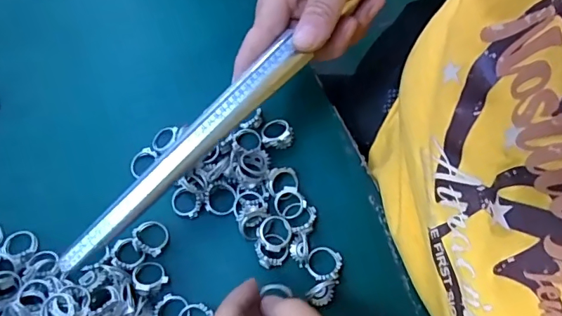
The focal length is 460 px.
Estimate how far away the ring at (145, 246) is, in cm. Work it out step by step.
Opposite edges: (132, 240), (169, 240)
True size ≈ 2.4 cm
Apparent size = 169 − 132 = 37 px
Distance = focal length × true size ÷ apparent size = 460 × 2.4 ÷ 37 = 29.8 cm
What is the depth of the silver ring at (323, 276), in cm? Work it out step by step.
Opposite edges: (305, 263), (343, 263)
True size ≈ 2.5 cm
Apparent size = 343 − 305 = 38 px
Distance = focal length × true size ÷ apparent size = 460 × 2.5 ÷ 38 = 30.3 cm
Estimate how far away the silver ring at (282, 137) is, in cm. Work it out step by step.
Opposite edges: (260, 134), (293, 134)
True size ≈ 2.4 cm
Apparent size = 293 − 260 = 33 px
Distance = focal length × true size ÷ apparent size = 460 × 2.4 ÷ 33 = 33.5 cm
